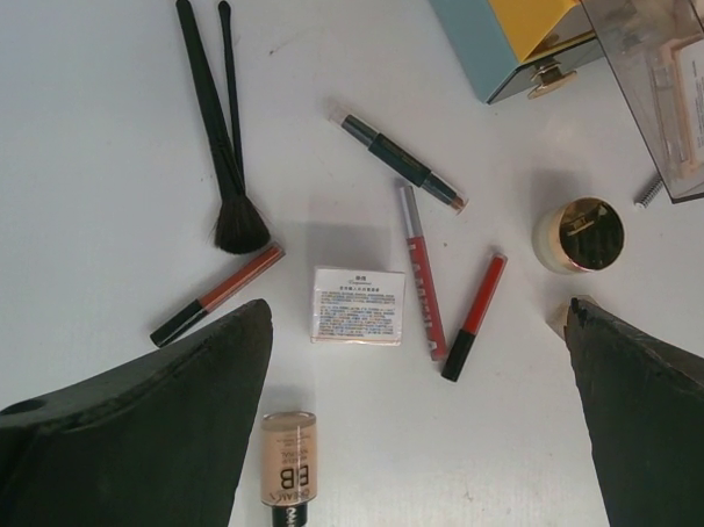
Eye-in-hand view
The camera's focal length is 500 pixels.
Q1. If this photo were flipped horizontally, which side would the black brush located at column 241, row 228 be on, right or left?
A1. right

Q2. To approach the black brush located at column 241, row 228, should a gripper at the image's centre head right or left in the picture?
A2. left

